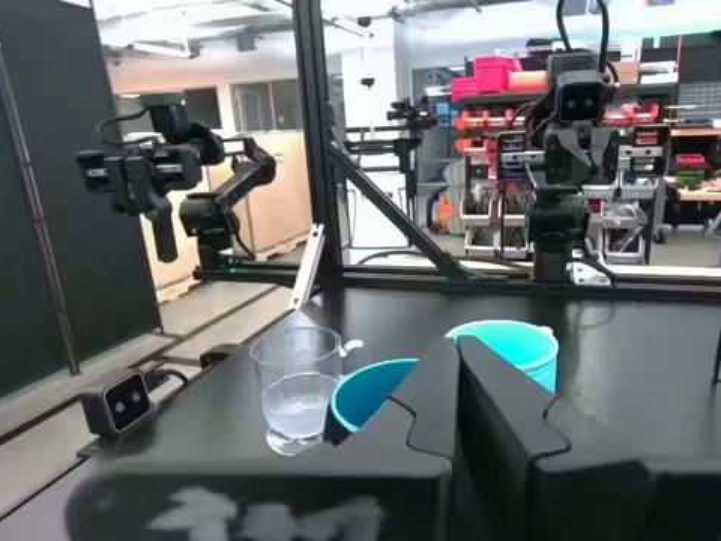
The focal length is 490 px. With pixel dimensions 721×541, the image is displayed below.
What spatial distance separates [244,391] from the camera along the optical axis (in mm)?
520

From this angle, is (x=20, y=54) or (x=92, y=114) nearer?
(x=20, y=54)

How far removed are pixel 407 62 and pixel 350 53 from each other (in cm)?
45.6

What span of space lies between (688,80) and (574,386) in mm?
3815

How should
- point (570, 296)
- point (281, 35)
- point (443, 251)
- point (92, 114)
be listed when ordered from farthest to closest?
point (281, 35) → point (92, 114) → point (443, 251) → point (570, 296)

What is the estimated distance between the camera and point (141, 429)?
1.550ft

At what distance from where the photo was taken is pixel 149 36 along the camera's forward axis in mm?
3781

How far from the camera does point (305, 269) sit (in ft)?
2.606

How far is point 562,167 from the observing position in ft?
1.606

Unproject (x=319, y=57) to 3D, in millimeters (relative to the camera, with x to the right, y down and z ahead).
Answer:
(-62, -329, 762)

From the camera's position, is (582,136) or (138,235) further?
(138,235)

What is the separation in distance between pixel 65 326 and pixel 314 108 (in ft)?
7.485

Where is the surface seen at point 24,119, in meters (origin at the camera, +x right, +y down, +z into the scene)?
(-1.506, -0.681, 2.330)

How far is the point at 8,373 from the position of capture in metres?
2.286

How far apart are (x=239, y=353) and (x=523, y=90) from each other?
2299 mm

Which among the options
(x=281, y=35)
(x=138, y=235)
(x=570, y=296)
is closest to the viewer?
(x=570, y=296)

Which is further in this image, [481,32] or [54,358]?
[481,32]

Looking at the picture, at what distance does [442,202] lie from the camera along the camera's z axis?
3507 mm

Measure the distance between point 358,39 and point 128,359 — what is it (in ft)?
9.129

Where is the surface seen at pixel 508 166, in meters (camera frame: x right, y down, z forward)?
(0.174, -0.123, 0.558)

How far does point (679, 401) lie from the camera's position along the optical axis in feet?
1.367

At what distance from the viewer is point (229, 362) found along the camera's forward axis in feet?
1.939

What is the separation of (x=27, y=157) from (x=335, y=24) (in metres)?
2.386
